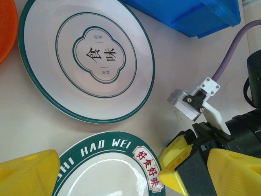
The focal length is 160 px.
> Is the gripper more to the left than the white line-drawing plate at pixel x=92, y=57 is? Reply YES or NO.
NO
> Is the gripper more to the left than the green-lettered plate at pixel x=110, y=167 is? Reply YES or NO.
NO
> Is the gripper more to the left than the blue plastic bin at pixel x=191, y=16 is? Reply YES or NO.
YES
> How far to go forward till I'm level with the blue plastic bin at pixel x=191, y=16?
25.1 cm
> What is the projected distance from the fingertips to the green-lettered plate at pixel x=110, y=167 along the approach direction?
7.6 cm
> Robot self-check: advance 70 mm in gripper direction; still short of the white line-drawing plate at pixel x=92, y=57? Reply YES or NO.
YES
